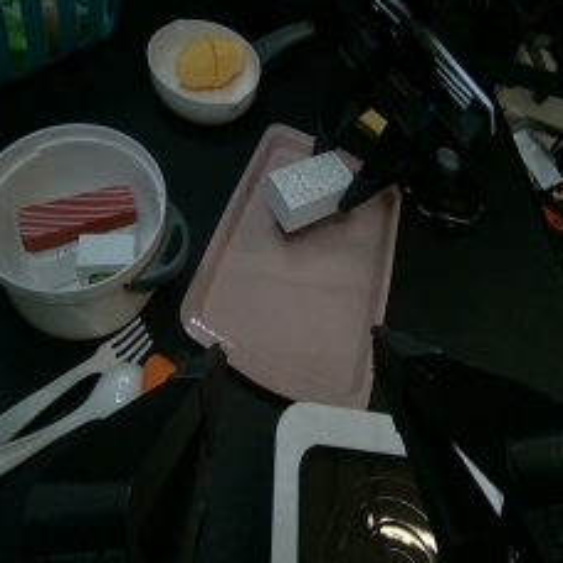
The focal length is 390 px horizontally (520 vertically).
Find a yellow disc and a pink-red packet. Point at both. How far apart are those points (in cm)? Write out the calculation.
Yellow disc: pixel (203, 65), depth ≈ 44.9 cm
Pink-red packet: pixel (75, 216), depth ≈ 29.5 cm
Offset in the image plane ≈ 16.7 cm
Depth offset = 44.9 - 29.5 = 15.4 cm
Distance = √(offset in the image plane² + depth offset²) = √(16.7² + 15.4²) = 22.7 cm
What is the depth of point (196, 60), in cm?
44.7
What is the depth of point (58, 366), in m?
0.273
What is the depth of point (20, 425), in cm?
24.4
